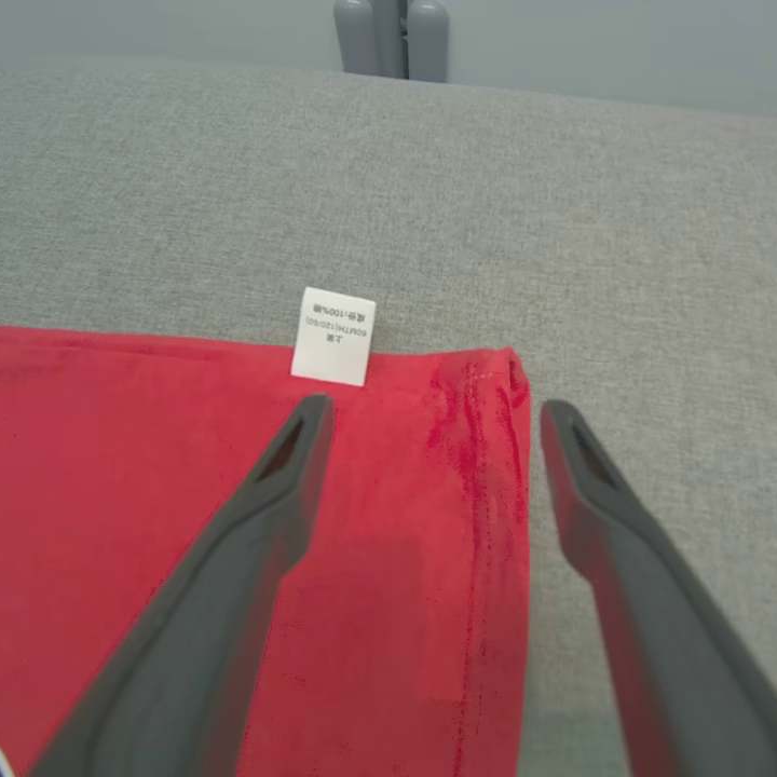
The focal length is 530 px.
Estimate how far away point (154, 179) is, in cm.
23.5
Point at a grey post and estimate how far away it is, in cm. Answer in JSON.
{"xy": [391, 38], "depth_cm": 51.2}
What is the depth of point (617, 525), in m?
0.076
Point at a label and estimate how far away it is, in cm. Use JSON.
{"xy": [335, 335], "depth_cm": 18.4}
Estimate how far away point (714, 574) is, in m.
0.167
